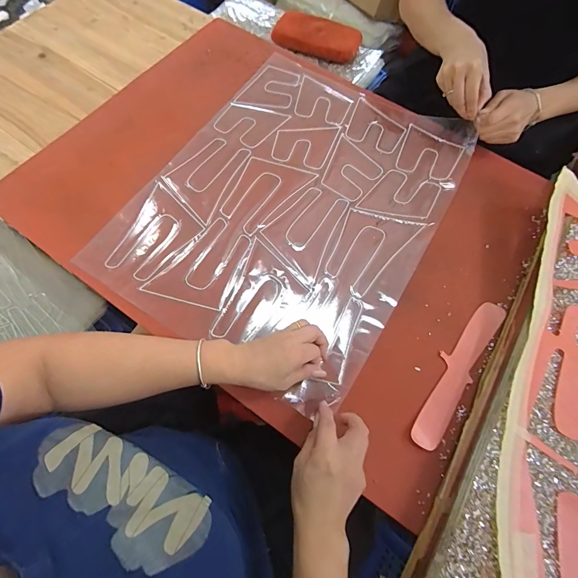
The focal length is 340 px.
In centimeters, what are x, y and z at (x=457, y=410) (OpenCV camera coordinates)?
(22.2, 15.9, 44.3)

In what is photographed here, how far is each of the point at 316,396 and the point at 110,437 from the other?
9.35 inches

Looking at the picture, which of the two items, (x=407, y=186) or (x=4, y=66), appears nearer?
(x=407, y=186)

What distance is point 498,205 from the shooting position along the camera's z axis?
0.566 metres

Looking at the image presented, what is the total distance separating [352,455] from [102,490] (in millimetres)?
234

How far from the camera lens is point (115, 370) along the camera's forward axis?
13.86 inches

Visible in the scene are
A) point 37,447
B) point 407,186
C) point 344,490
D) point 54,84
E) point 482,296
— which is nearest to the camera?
point 37,447

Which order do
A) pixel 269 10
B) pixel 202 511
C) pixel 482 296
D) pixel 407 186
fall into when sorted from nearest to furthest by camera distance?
pixel 202 511
pixel 482 296
pixel 407 186
pixel 269 10

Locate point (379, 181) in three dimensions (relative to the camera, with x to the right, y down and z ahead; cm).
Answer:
(15.5, -18.3, 57.4)

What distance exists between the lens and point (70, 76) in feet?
2.169

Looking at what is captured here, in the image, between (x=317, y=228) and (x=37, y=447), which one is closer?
(x=37, y=447)

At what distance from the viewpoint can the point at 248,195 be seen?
55.6cm

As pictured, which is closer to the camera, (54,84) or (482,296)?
(482,296)

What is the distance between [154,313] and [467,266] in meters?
0.478

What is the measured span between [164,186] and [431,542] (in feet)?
1.994

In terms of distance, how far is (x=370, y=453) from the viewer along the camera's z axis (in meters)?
0.420

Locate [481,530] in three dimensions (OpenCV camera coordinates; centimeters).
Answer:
(21.6, 27.2, 37.9)

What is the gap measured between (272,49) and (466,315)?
62.7 centimetres

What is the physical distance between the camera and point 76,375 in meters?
0.338

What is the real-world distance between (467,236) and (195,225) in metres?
0.438

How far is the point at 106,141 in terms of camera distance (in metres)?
0.590

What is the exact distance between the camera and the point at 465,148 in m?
0.558

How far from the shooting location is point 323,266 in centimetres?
51.4
